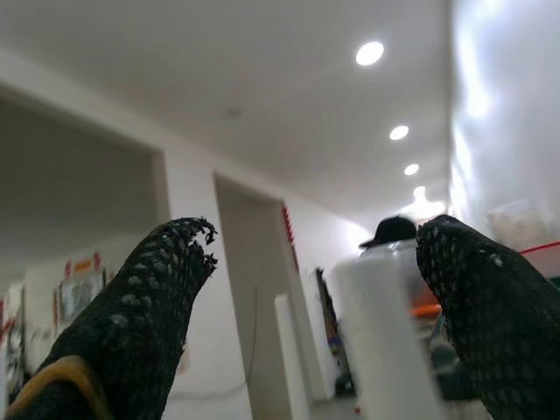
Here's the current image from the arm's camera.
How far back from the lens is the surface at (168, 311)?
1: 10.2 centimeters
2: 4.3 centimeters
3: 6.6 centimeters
3
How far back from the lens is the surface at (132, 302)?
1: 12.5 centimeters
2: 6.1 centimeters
2
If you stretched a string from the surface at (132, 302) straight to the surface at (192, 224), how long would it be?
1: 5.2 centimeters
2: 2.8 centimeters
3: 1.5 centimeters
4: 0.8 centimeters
2
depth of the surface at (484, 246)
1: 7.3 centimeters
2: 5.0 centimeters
1
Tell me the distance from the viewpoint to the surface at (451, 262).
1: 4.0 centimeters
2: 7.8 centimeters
2
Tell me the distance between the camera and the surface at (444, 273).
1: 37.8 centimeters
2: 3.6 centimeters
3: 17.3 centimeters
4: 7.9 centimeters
4
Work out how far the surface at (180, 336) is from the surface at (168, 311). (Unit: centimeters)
0.7 centimeters
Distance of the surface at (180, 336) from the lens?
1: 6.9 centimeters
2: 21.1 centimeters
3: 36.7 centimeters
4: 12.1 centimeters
1
